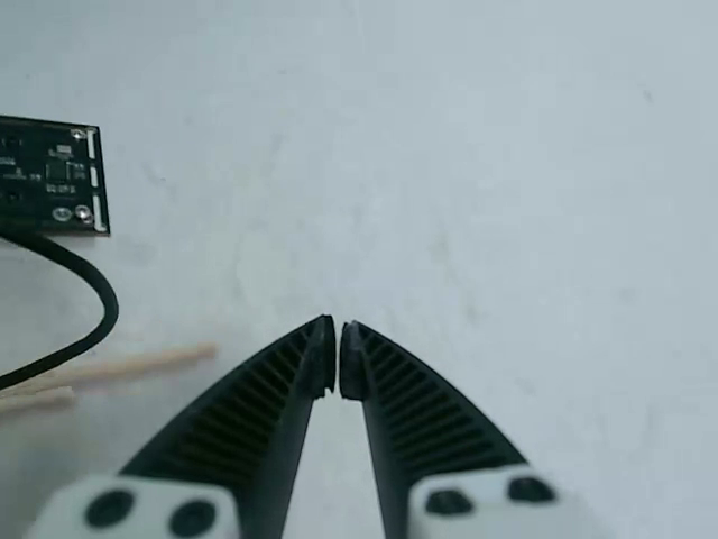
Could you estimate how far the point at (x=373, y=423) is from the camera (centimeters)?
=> 10.2
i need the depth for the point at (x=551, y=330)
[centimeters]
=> 21.1
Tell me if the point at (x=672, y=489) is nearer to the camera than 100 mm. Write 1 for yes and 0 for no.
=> 0
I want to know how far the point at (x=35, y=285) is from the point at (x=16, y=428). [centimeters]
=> 6.0
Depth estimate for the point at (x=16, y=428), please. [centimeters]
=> 19.2
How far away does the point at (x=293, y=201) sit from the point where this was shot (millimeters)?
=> 238
